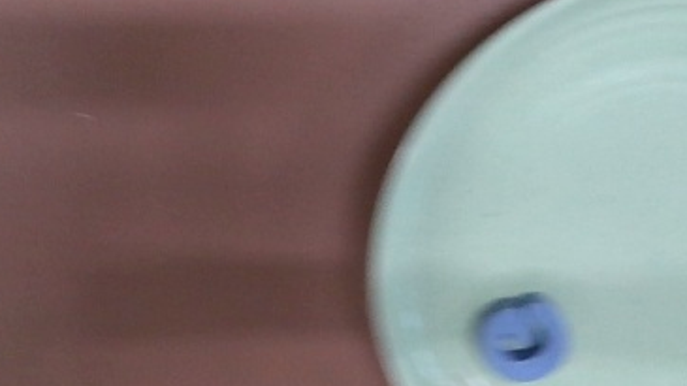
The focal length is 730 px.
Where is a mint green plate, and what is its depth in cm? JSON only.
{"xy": [678, 157], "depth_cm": 24.4}
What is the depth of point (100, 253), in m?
0.267
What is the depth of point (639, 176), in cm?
24.7
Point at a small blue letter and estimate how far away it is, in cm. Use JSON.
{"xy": [526, 336], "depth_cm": 25.8}
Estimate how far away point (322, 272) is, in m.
0.264
